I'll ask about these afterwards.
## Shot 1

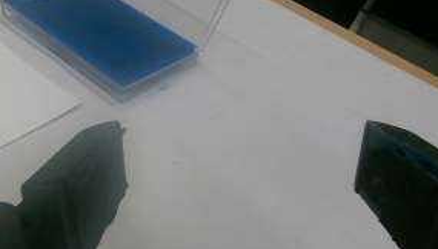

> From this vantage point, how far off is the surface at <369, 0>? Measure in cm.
154.6 cm
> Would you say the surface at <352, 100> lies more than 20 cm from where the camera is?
Yep
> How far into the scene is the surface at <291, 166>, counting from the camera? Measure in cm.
23.0 cm
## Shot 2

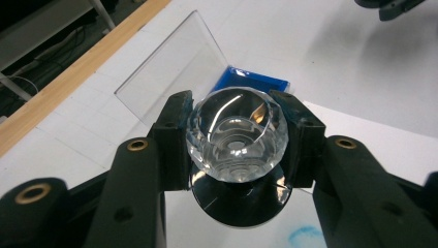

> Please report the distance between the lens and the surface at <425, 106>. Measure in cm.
24.1 cm
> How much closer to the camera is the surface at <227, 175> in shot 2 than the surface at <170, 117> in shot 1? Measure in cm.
14.8 cm
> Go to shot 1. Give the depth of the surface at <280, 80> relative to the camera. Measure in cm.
30.9 cm
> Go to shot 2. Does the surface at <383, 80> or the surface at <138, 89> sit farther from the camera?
The surface at <383, 80>
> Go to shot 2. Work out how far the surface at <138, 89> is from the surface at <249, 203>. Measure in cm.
16.8 cm
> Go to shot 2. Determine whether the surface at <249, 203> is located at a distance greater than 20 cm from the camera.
Nope
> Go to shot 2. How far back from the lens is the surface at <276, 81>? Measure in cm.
27.5 cm
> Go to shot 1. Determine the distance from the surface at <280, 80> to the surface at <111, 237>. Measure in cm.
20.8 cm
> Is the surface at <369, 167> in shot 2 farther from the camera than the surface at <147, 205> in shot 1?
Nope
